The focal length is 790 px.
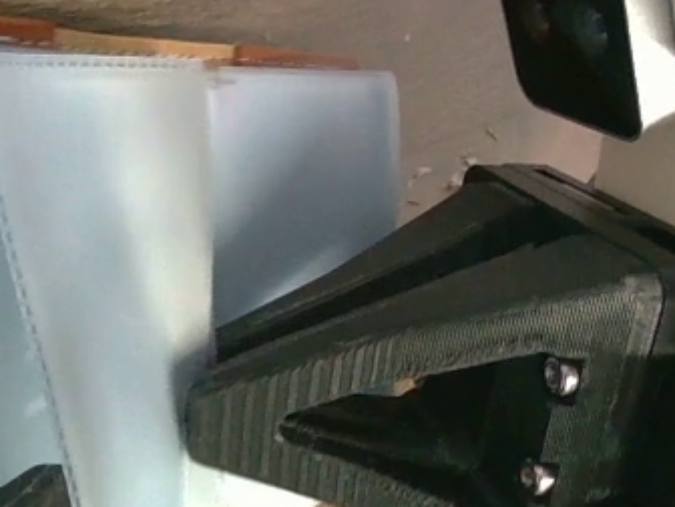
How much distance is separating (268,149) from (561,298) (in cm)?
6.2

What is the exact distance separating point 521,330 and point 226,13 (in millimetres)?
87

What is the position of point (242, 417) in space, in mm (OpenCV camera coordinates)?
(-15, 26, 130)

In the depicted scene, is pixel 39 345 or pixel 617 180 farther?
pixel 617 180

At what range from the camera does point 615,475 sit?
14.2 centimetres

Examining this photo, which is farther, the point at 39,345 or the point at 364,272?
the point at 364,272

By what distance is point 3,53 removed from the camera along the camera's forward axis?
0.310 feet

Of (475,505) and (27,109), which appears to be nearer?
(27,109)

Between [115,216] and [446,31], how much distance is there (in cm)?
18.6

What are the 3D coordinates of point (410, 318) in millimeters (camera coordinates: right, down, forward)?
(12, 11, 129)

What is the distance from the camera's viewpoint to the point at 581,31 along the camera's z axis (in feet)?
0.45

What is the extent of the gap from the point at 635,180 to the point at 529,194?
0.02 m

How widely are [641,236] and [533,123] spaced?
24.2cm

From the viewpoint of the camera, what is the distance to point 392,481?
0.454 feet

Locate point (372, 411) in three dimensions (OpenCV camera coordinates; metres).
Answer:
(0.007, 0.030, 0.153)

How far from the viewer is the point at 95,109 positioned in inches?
4.28

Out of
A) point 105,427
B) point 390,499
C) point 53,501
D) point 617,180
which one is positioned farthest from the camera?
point 617,180

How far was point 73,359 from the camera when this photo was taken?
0.11 meters

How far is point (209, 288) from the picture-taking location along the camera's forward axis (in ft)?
0.45

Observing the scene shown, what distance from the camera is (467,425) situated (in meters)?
0.15

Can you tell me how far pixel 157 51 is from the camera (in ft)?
0.46

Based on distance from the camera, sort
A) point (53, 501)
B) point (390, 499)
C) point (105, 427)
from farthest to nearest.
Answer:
point (390, 499), point (105, 427), point (53, 501)

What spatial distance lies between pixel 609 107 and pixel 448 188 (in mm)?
140
